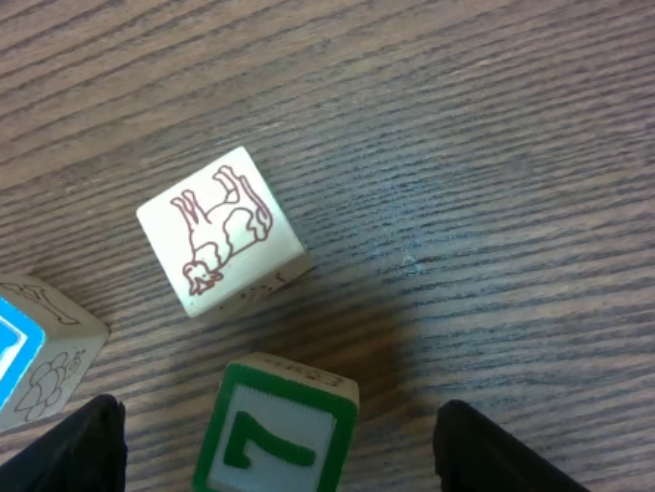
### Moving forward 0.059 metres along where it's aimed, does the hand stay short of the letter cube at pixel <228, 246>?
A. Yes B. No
B.

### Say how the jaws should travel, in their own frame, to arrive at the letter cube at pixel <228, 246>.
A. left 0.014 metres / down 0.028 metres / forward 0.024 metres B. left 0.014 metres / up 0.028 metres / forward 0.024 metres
B.

